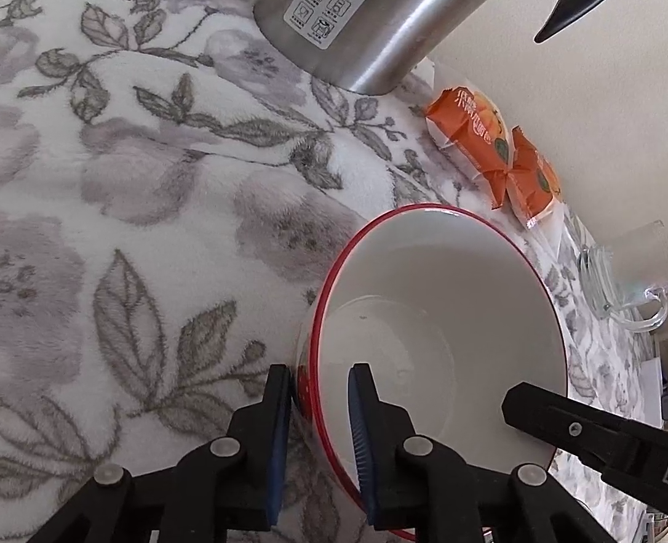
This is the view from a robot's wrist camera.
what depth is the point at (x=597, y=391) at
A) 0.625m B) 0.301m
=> B)
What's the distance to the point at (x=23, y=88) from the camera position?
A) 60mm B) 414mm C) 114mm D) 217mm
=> C)
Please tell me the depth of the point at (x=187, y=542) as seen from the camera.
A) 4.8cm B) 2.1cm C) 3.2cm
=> A)
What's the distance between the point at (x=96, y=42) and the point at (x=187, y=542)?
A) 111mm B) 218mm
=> B)
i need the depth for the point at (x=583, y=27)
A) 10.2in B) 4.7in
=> A)
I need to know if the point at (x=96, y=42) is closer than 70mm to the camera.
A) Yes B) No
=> B)
